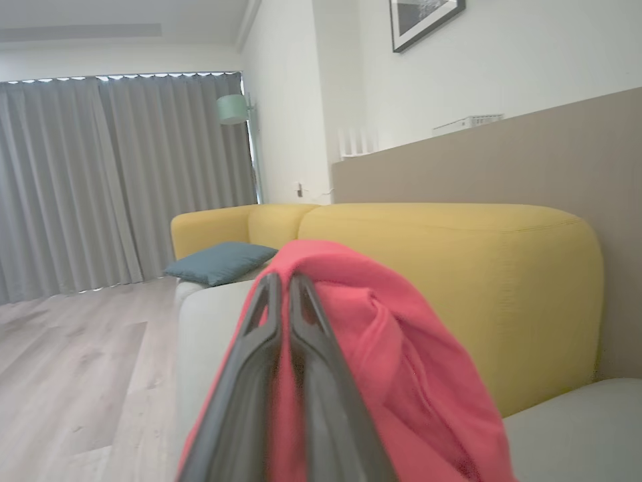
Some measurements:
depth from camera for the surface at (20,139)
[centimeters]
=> About 277.7 centimeters.
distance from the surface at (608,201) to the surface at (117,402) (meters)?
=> About 1.671 meters.
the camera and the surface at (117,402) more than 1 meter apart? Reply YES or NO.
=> YES.
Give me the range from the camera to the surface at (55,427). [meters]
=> About 1.056 meters.
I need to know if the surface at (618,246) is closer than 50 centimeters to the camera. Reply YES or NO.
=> NO.
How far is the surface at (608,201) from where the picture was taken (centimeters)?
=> About 72.9 centimeters.
